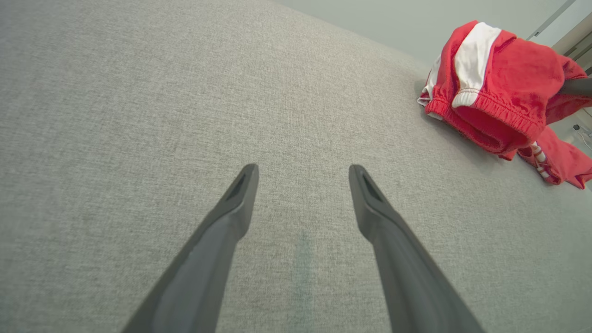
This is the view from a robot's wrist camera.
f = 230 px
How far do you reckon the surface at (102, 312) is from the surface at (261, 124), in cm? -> approx 13.5 cm
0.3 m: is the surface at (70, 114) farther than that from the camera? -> Nope.
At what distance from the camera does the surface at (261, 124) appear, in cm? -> It's 16.7 cm away.
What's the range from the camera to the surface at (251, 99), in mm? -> I'd say 177 mm.
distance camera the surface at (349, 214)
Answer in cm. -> I'd estimate 15.7 cm.
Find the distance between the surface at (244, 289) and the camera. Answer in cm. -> The depth is 11.9 cm.
